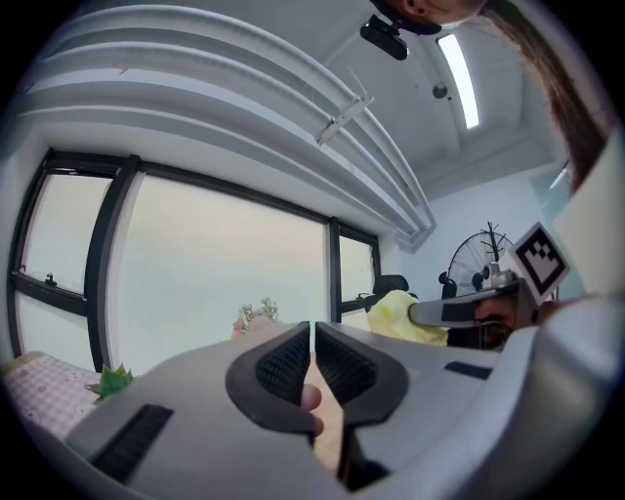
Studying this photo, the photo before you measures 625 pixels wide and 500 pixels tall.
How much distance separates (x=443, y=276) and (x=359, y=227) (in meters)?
1.521

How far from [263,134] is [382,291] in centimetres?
156.5

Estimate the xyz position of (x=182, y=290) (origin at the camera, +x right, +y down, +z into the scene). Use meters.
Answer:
(-0.749, 0.237, 0.673)

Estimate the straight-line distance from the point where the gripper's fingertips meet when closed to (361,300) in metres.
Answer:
1.661

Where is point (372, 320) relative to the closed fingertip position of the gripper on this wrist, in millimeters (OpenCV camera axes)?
(61, 28, 41)

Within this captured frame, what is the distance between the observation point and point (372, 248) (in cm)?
201.3

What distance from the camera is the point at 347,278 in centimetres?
154.5

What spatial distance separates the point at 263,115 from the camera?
0.661 meters

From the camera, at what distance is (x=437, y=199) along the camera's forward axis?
2.196m

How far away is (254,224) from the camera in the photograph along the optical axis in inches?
41.40

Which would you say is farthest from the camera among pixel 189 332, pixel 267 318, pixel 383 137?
pixel 383 137

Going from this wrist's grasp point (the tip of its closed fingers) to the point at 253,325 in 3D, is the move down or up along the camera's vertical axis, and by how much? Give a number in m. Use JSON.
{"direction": "down", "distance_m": 0.143}

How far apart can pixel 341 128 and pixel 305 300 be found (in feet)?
4.195

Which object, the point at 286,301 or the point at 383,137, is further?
the point at 286,301

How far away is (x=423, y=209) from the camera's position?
5.436 feet

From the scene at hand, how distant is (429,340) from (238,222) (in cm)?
111.5

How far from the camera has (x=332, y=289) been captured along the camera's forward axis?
1332 mm

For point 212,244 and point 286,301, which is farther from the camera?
point 286,301

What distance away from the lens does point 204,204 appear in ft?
2.747

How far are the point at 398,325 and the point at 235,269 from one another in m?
0.973

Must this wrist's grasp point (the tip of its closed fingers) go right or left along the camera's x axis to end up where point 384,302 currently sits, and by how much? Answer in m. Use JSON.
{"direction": "right", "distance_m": 0.076}

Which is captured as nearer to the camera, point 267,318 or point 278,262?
point 267,318

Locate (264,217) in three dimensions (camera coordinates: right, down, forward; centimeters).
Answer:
(-37.4, -25.5, 111.4)

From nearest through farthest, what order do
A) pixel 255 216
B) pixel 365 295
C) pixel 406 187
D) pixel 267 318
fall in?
pixel 267 318 → pixel 255 216 → pixel 365 295 → pixel 406 187

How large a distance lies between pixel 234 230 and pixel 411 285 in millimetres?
2906

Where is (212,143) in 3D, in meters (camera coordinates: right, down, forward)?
(-0.524, -0.565, 0.589)

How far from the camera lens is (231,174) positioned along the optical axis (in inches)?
32.71
